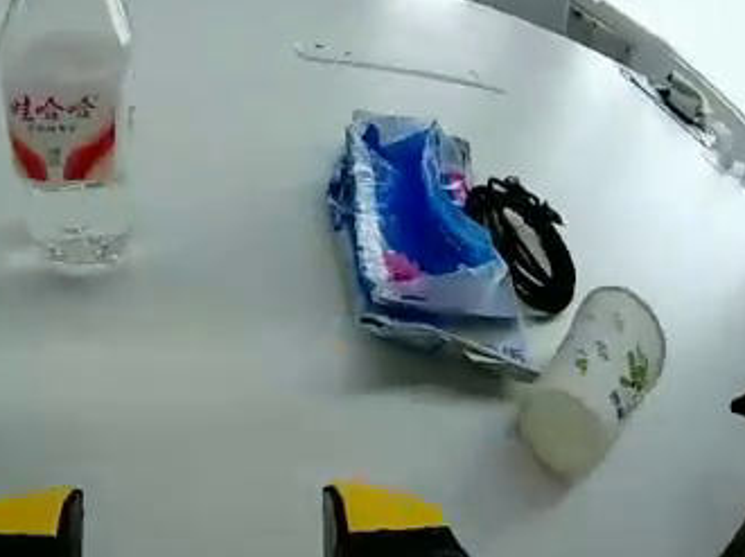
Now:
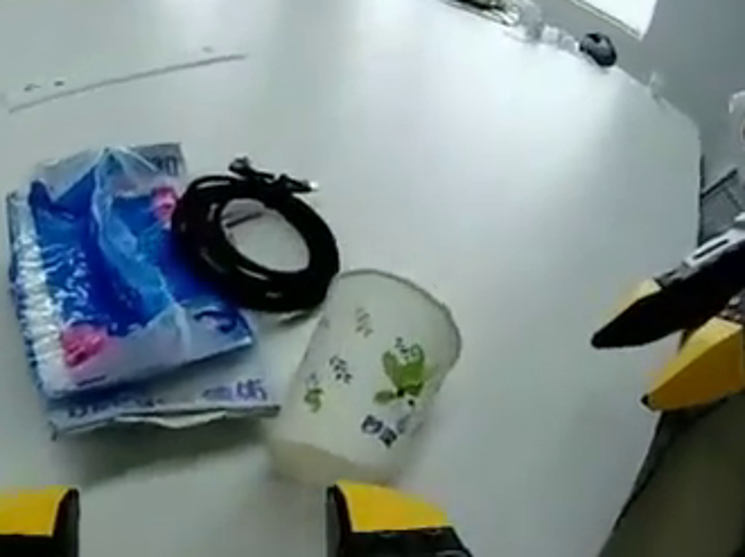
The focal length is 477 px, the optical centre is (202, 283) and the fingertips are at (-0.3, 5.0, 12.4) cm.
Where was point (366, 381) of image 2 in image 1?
[616, 366]
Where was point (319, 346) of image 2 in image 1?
[583, 332]
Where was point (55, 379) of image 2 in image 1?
[380, 287]
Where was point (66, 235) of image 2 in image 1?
[389, 178]
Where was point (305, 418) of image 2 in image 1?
[575, 377]
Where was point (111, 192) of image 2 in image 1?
[434, 158]
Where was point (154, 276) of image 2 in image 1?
[481, 233]
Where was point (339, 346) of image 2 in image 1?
[603, 334]
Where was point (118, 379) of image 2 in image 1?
[428, 307]
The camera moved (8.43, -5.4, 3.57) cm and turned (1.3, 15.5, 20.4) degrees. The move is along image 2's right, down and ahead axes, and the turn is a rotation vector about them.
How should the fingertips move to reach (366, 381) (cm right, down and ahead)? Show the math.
Same point in image 1: (616, 366)
Lens distortion: too large to triangulate
Depth ≈ 16.3 cm
Right of the camera ≈ 5.9 cm
Down from the camera ≈ 3.6 cm
From the fingertips = (right, down, depth) - fingertips = (5.9, 3.6, 16.3) - (-0.3, 5.0, 12.4) = (6.2, -1.4, 3.9) cm
Between the fingers? no
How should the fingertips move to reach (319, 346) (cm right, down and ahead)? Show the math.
Same point in image 1: (583, 332)
Lens distortion: too large to triangulate
Depth ≈ 18.3 cm
Right of the camera = (x - centre x) · depth / focal length = (319 - 202) · 18.3 / 477 = 4.5 cm
Down from the camera = (y - centre y) · depth / focal length = (346 - 283) · 18.3 / 477 = 2.4 cm
From the fingertips = (right, down, depth) - fingertips = (4.5, 2.4, 18.3) - (-0.3, 5.0, 12.4) = (4.8, -2.6, 5.9) cm
Between the fingers? no
